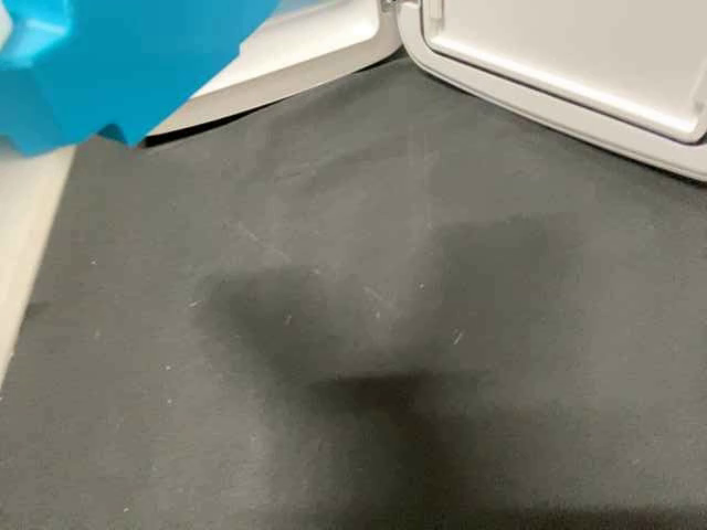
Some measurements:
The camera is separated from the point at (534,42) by 0.287 m.
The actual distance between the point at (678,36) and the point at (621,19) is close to 0.030 m.
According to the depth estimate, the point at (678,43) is 0.230 m from the camera.
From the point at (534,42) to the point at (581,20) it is 0.030 m.
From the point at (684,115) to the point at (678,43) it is 0.034 m.
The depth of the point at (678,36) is 0.229 m.
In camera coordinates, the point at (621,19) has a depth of 0.246 m.
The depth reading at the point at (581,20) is 0.261 m.
